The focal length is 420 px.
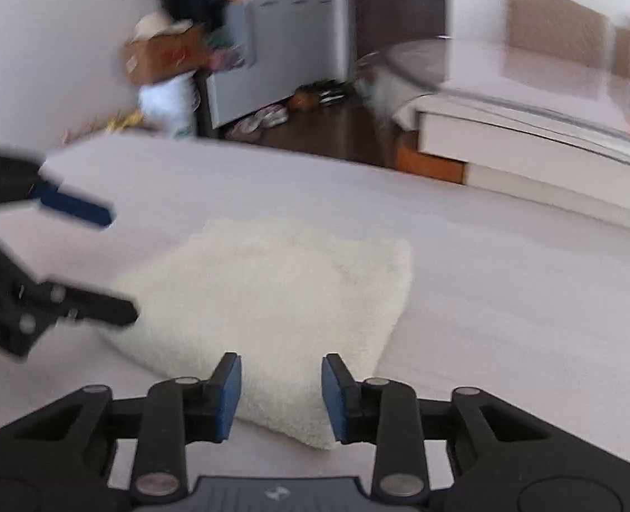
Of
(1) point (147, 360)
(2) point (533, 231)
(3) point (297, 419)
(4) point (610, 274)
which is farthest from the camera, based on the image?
(2) point (533, 231)

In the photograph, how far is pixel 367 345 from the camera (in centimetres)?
18.9

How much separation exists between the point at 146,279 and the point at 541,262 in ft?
0.92

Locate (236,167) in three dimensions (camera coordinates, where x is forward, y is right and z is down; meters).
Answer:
(0.426, -0.082, -0.095)

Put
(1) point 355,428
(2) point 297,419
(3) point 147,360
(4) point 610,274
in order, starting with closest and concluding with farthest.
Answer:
(1) point 355,428 < (2) point 297,419 < (3) point 147,360 < (4) point 610,274

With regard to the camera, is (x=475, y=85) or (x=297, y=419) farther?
(x=475, y=85)

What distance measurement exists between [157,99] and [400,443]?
2.18 m

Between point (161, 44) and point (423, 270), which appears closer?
point (423, 270)

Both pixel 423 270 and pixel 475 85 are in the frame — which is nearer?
pixel 423 270

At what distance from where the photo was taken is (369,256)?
0.858ft

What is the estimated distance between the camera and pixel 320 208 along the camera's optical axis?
0.34m

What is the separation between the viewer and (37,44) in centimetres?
140.0

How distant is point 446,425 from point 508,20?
1.61m

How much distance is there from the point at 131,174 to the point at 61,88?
169.9 centimetres

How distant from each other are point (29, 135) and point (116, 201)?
1685 millimetres

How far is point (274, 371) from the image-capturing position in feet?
0.57

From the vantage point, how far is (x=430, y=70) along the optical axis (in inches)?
16.23

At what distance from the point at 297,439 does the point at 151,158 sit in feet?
1.32

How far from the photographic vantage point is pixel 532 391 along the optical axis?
0.19m

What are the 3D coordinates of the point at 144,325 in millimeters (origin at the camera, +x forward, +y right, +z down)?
(208, -92, 37)

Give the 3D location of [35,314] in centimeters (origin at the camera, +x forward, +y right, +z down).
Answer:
(15.3, -12.4, 2.5)

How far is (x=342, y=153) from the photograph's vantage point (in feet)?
7.21

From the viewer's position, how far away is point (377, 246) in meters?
0.27
